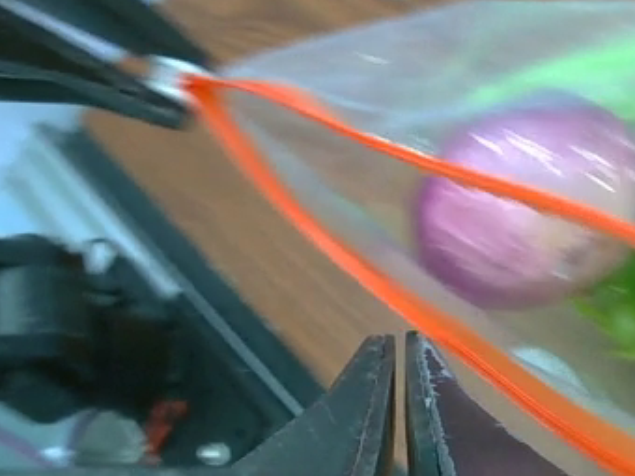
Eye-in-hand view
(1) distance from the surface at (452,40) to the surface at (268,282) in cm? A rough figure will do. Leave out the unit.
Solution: 19
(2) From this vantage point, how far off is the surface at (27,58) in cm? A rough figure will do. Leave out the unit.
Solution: 17
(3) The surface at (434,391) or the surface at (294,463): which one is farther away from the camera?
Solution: surface at (434,391)
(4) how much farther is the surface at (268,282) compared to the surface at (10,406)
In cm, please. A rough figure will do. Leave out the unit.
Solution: 8
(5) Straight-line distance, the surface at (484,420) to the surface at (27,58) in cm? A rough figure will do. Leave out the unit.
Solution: 13
